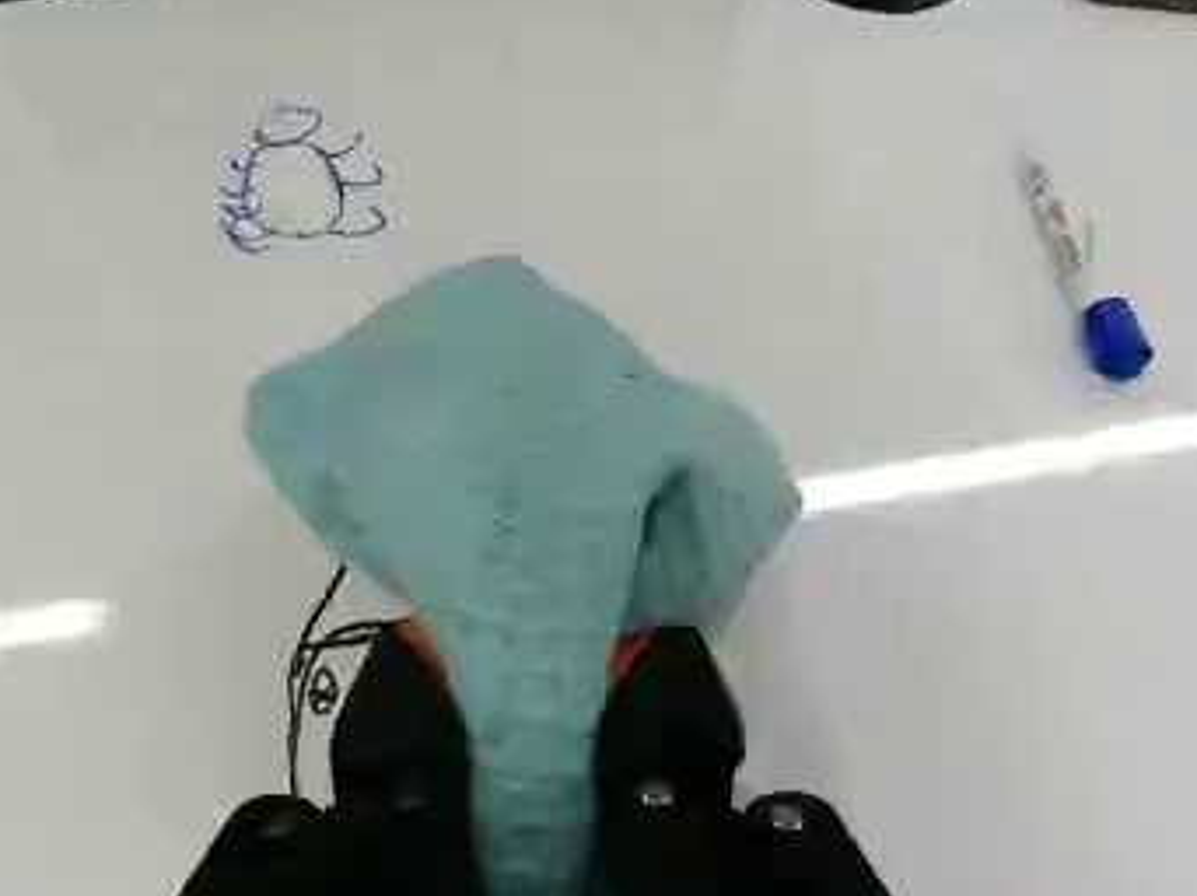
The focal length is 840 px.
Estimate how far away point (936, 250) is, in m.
0.345
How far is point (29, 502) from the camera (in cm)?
30.6
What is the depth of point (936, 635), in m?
0.265
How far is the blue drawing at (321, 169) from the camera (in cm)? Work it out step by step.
Physical size ≈ 7.1 cm
Opposite edges: (223, 185), (375, 161)
Apparent size = √((375 − 223)² + (185 − 161)²) = 154 px
Depth = focal length × physical size ÷ apparent size = 840 × 7.1 ÷ 154 = 38.7 cm
